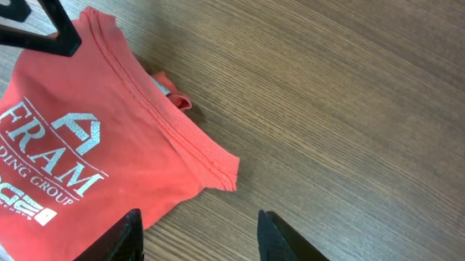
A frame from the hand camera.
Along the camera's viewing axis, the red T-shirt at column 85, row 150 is 9.8 in out.
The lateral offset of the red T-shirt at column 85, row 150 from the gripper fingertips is 4.4 in to the left.
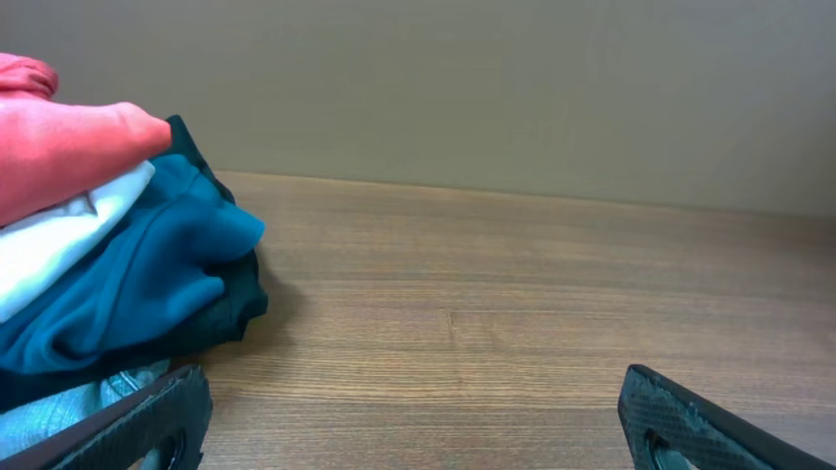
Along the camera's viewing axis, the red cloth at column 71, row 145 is 9.0 in out.
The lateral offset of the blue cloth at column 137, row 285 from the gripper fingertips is 6.1 in to the left.
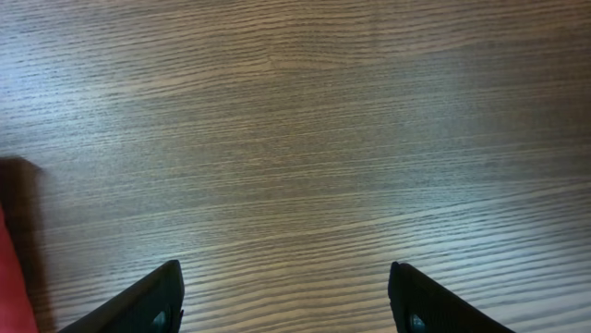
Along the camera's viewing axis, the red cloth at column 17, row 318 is 8.6 in out.
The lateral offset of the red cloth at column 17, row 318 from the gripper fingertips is 7.9 in to the left.
